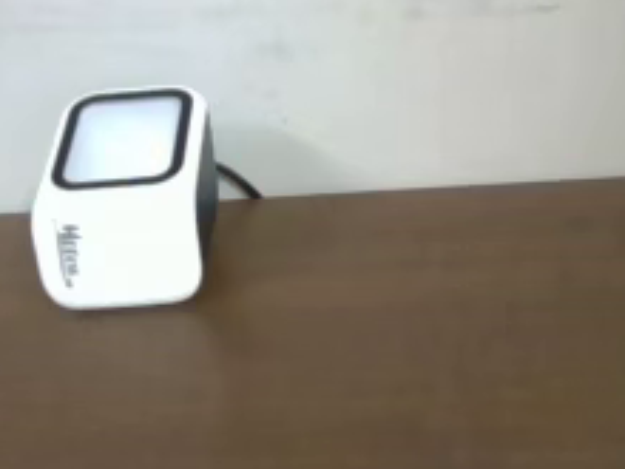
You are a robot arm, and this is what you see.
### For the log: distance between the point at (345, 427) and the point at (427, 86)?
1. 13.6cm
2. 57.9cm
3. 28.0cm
3

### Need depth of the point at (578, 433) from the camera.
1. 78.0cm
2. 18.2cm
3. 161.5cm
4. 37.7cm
4

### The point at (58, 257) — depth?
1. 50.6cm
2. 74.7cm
1

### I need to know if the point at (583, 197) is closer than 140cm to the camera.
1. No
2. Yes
2

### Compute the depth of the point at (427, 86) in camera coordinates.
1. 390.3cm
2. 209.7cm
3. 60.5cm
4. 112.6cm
3

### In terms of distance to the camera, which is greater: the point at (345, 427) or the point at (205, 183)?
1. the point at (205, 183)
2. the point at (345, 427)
1

